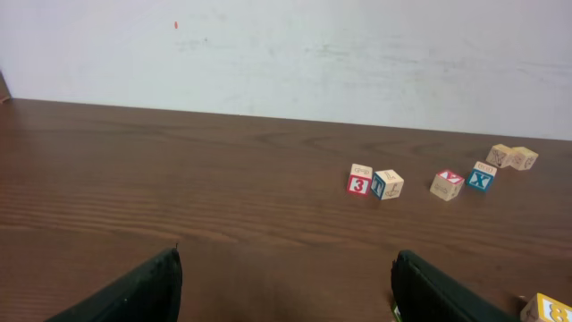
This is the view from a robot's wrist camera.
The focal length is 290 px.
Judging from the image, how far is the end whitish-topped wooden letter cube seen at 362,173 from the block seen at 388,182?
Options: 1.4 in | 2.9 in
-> 1.4 in
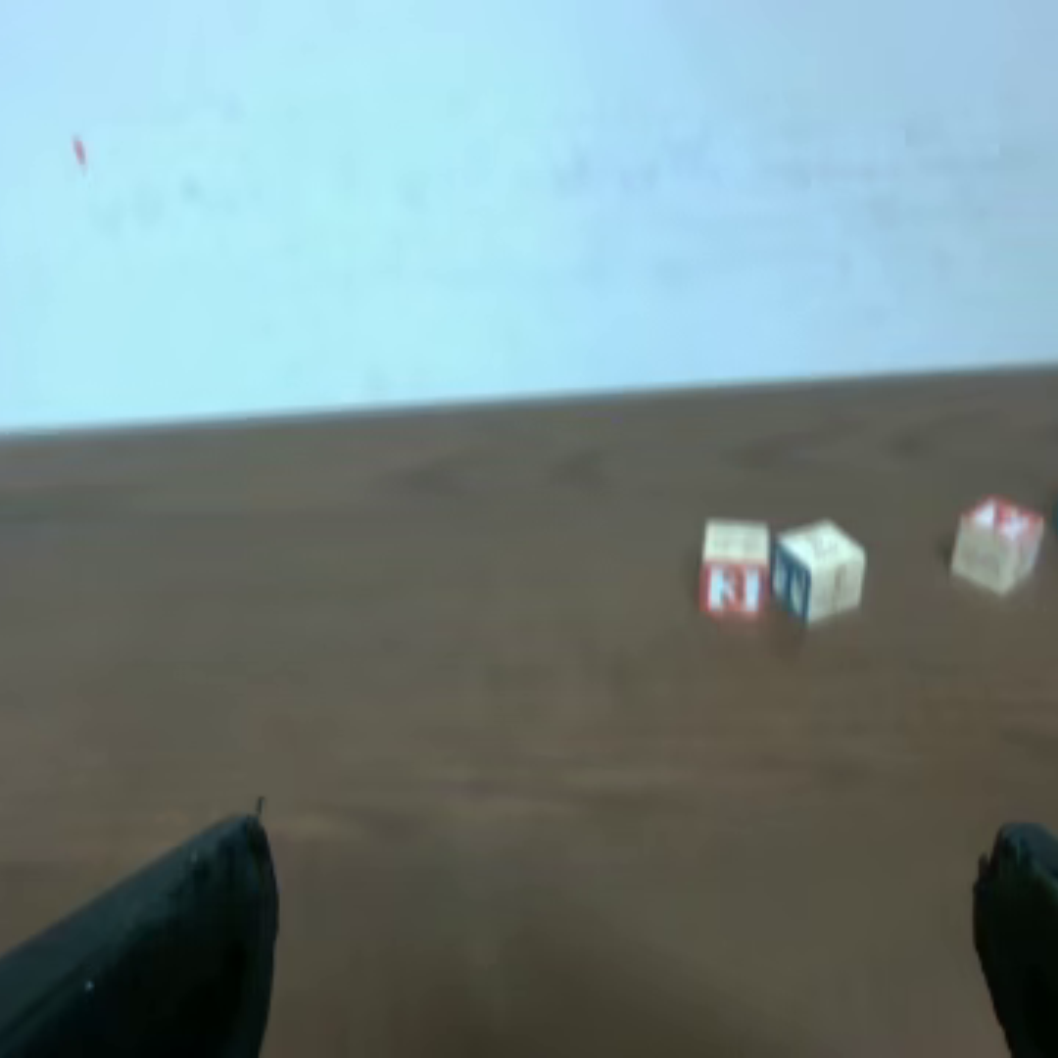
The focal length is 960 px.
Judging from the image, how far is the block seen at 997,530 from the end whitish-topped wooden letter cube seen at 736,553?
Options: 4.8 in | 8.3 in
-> 4.8 in
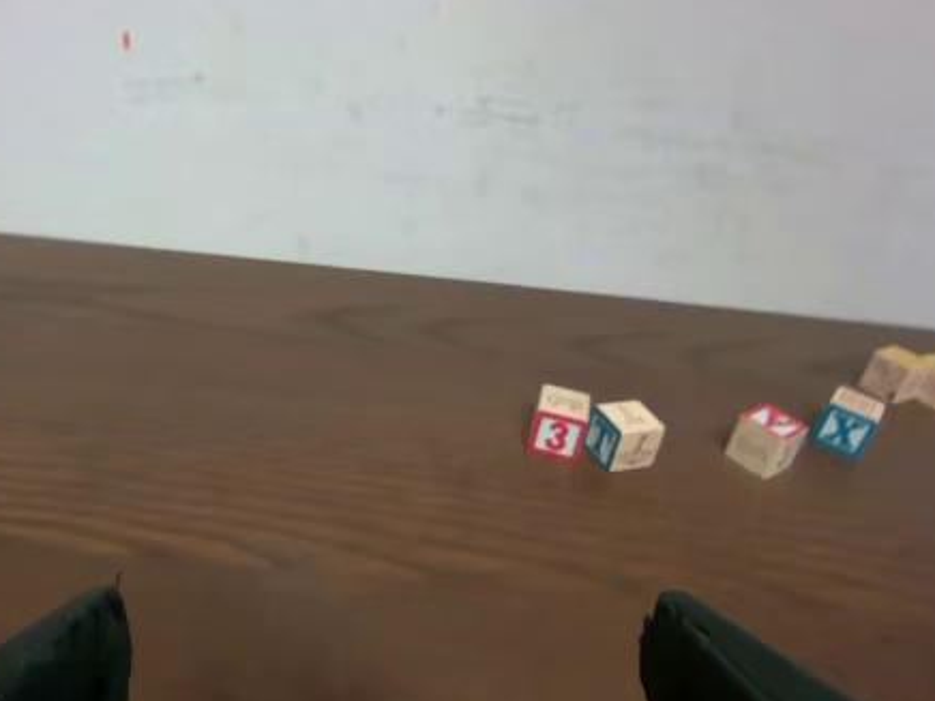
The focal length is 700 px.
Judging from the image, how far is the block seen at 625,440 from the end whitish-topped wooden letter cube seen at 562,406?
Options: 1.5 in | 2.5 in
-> 1.5 in
